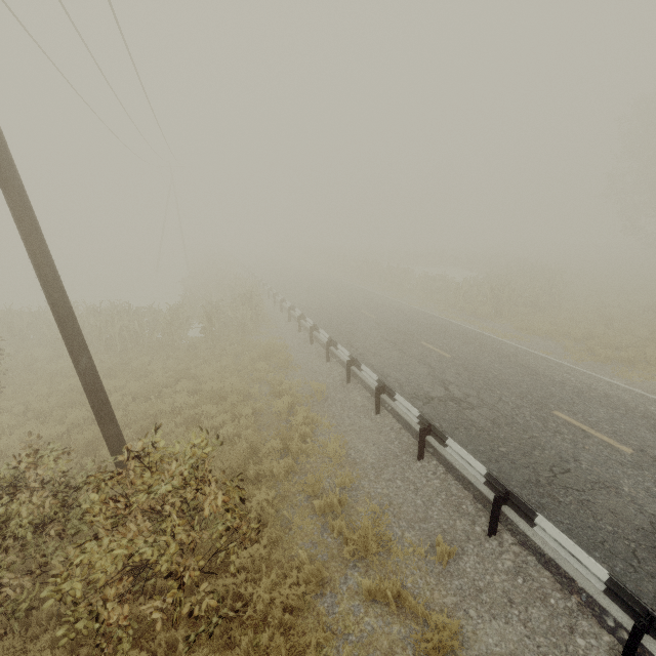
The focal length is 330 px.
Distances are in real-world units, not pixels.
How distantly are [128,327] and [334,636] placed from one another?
1399 cm

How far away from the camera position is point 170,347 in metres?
14.0

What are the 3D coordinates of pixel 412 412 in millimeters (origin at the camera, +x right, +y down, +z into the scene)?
(2036, 2036, 7898)

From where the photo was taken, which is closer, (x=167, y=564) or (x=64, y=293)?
(x=167, y=564)

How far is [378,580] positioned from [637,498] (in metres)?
5.15

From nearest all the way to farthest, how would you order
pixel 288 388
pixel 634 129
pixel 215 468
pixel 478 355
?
1. pixel 215 468
2. pixel 288 388
3. pixel 478 355
4. pixel 634 129

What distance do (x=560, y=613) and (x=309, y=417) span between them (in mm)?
5952

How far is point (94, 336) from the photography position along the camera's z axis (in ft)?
44.6

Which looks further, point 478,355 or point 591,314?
point 591,314

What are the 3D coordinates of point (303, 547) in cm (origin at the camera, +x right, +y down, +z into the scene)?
(-41, 374, 558)

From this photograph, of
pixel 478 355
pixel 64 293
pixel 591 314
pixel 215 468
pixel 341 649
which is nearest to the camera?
pixel 341 649

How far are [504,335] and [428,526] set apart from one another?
38.1 ft

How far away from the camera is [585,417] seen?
8.46m

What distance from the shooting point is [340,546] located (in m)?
5.53

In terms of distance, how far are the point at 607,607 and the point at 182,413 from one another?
9256 millimetres

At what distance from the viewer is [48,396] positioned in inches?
415

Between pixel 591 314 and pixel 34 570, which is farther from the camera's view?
pixel 591 314

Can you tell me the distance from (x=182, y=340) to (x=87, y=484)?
12886mm

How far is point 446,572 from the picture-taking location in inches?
200

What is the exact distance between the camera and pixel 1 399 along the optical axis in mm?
10070

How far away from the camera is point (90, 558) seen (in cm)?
390
